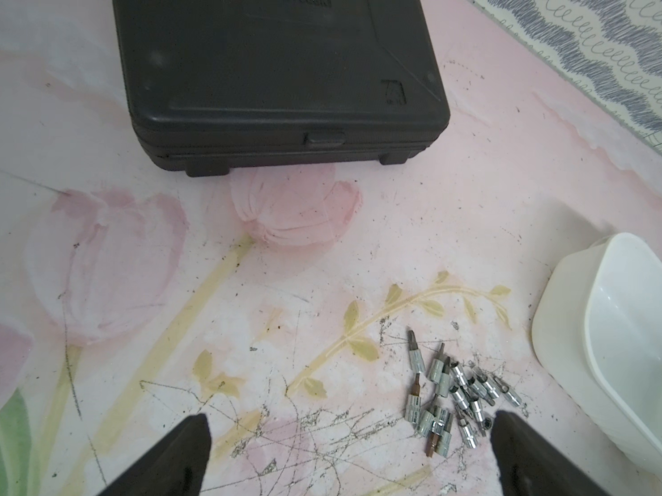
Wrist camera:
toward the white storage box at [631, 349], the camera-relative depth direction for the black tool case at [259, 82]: farther
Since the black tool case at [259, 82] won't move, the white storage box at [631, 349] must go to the left in the image to meet it.
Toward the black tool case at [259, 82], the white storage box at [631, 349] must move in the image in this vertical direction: up.
